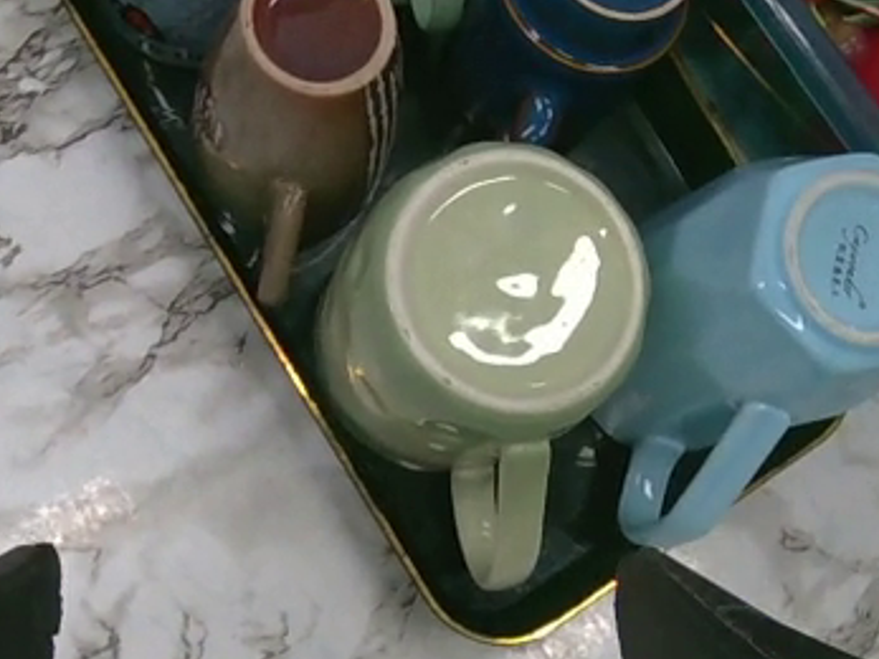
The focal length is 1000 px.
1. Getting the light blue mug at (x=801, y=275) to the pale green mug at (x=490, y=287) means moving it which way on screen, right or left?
Left.
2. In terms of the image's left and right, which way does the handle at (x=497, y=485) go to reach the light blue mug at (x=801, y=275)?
Right.
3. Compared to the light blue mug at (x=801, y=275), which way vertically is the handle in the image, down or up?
Down.
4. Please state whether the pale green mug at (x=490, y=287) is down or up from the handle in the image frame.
Up.
